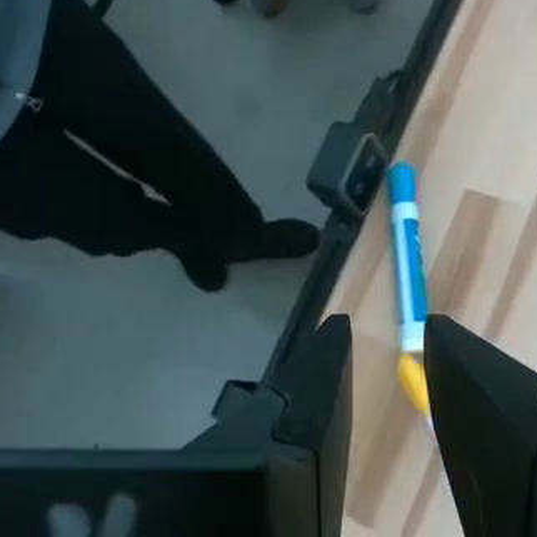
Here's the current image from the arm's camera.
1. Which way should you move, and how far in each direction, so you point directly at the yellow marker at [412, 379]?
3.5 cm to the right; 13.2 cm down
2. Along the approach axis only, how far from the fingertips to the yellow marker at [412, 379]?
approx. 17.1 cm
